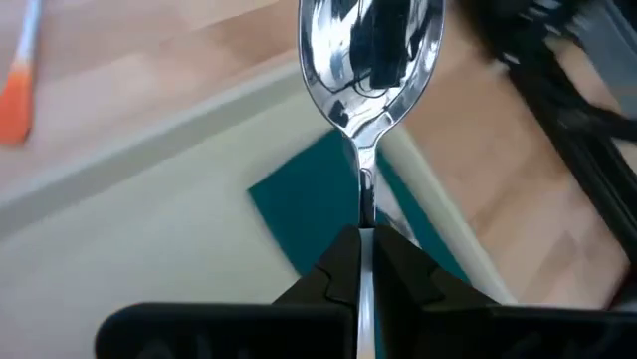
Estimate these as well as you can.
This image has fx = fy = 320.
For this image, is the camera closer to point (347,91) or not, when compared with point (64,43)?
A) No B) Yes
B
